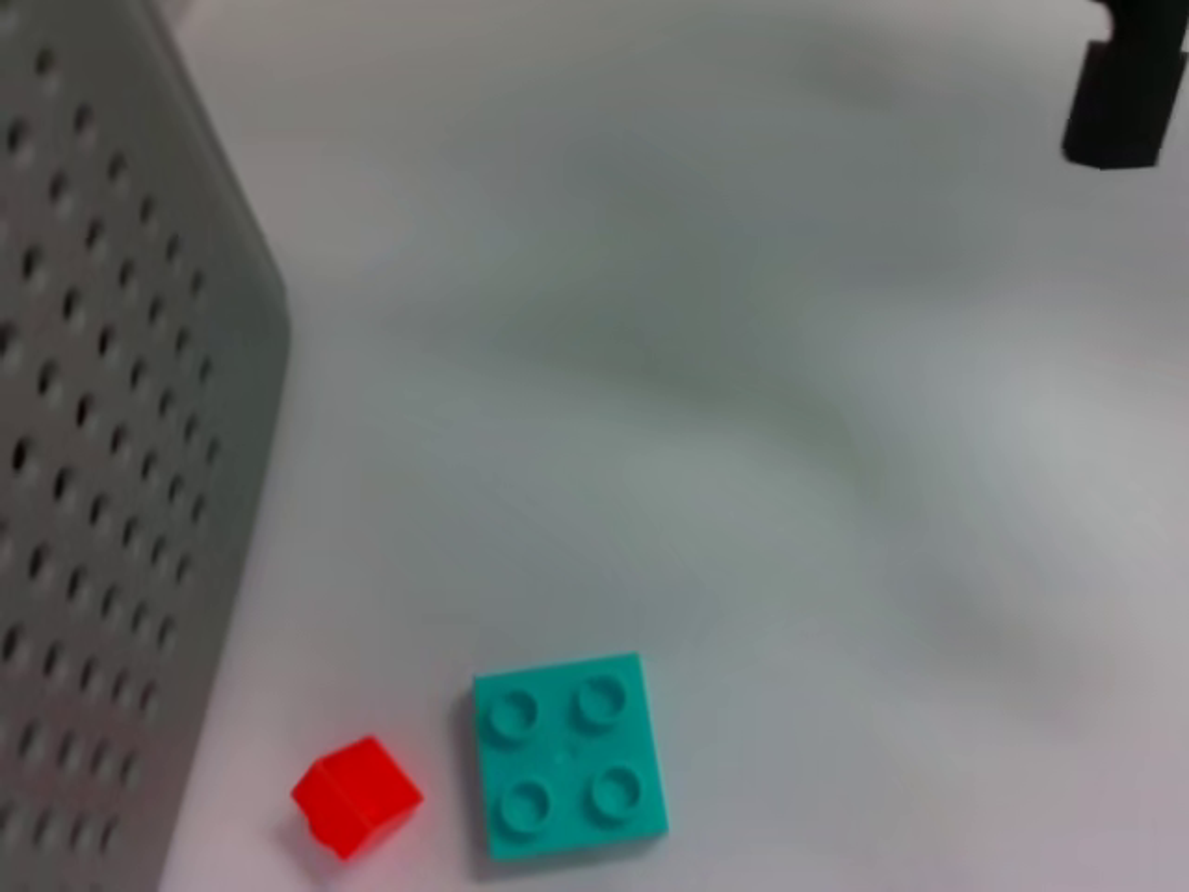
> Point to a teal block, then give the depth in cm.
x=567, y=751, 19.9 cm
